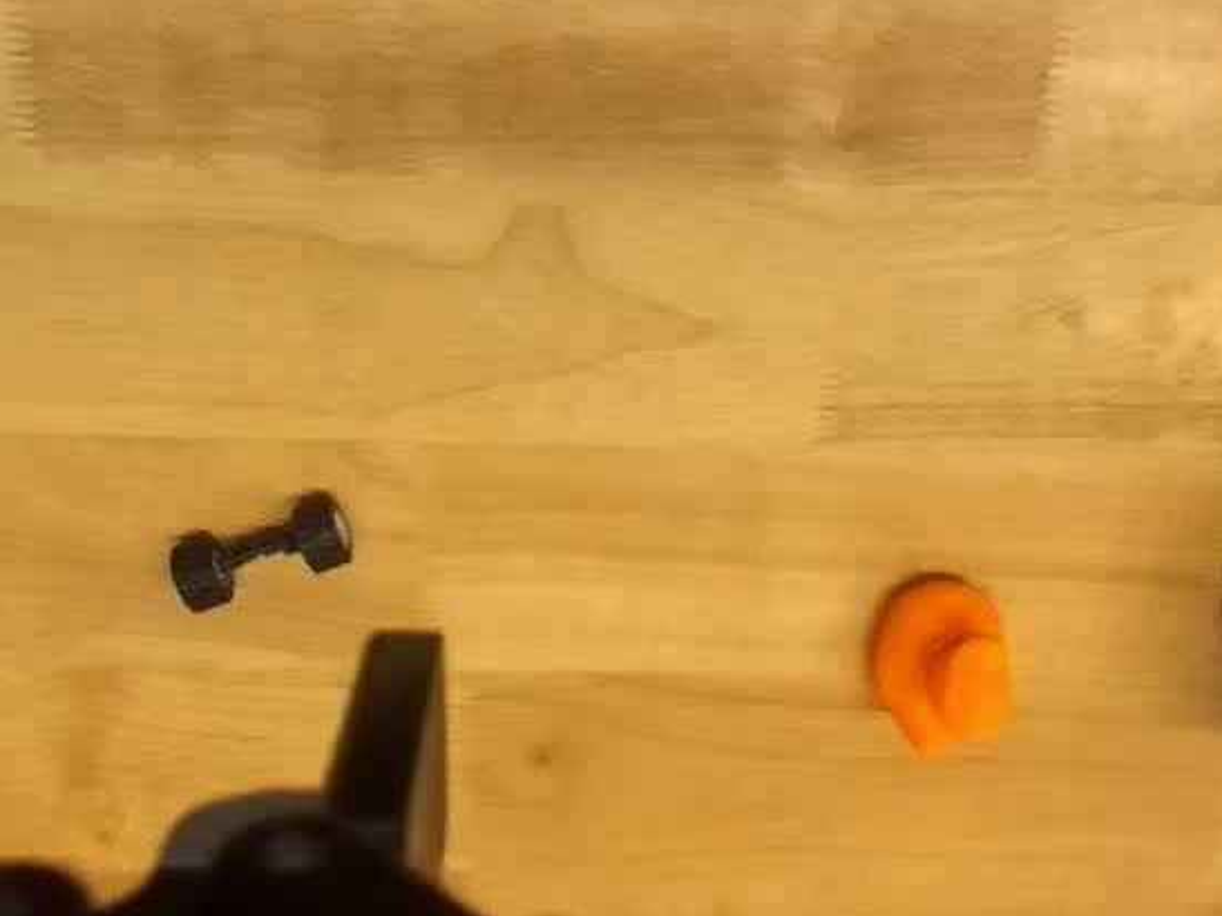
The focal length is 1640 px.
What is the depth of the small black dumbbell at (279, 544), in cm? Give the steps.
Physical size ~ 5.5 cm
Edge pixels: (172, 580), (348, 521)
Size in the image = sqrt((348 - 172)**2 + (580 - 521)**2) = 186 px
Depth = focal length * physical size / size in the image = 1640 * 5.5 / 186 = 48.5 cm
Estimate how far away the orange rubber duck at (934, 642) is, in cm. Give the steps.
Physical size ~ 5.4 cm
Edge pixels: (923, 572), (951, 750)
Size in the image = sqrt((951 - 923)**2 + (750 - 572)**2) = 180 px
Depth = focal length * physical size / size in the image = 1640 * 5.4 / 180 = 49.2 cm
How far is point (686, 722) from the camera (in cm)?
51.9
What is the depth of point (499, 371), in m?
0.47
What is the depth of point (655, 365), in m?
0.47
